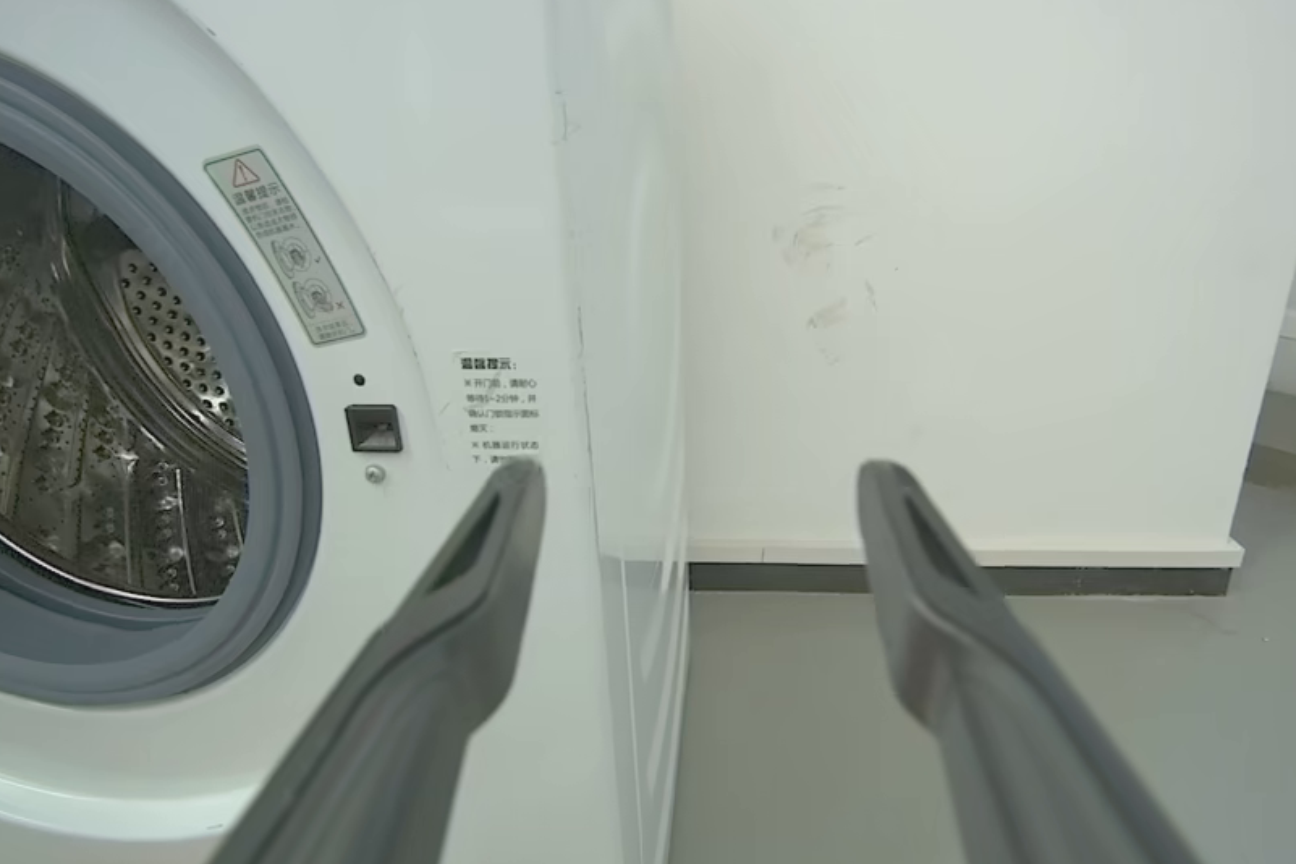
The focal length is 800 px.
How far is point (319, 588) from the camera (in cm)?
39.7
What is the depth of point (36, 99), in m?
0.307
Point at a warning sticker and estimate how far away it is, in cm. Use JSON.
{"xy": [274, 219], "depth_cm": 32.3}
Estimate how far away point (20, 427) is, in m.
0.657
